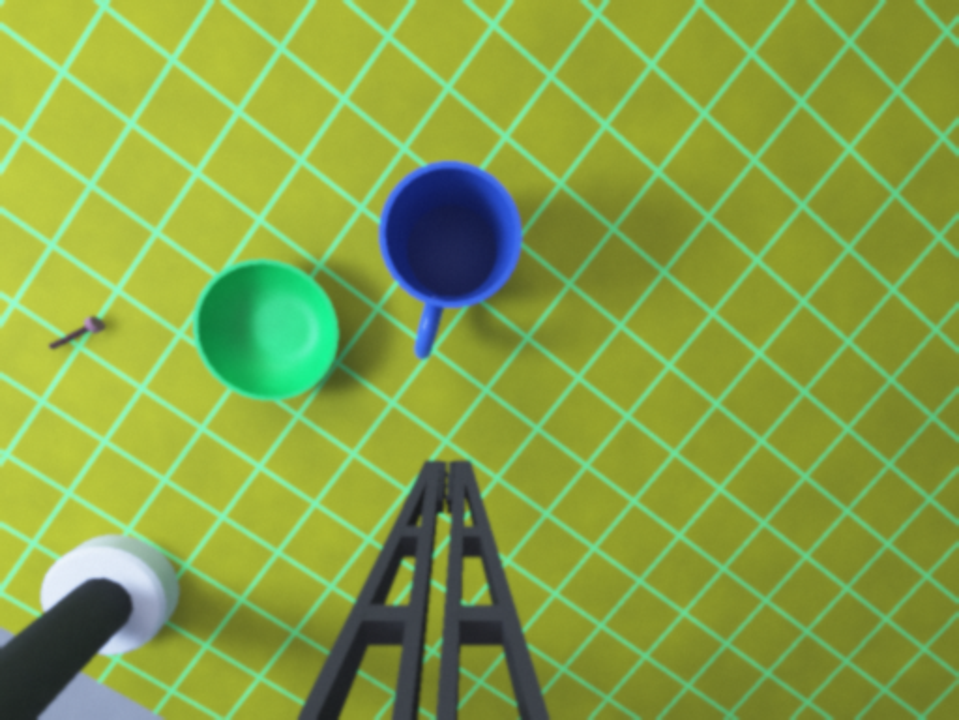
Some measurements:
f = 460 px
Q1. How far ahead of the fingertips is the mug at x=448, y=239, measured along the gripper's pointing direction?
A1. 230 millimetres

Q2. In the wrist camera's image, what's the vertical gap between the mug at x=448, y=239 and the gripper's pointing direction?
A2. 7 millimetres up

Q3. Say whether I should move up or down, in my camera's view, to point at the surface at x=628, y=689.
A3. Down

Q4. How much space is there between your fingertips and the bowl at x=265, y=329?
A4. 254 millimetres

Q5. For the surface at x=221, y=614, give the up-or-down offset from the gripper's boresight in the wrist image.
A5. 269 millimetres down

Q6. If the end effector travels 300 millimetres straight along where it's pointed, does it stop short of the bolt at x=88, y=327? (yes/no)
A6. No

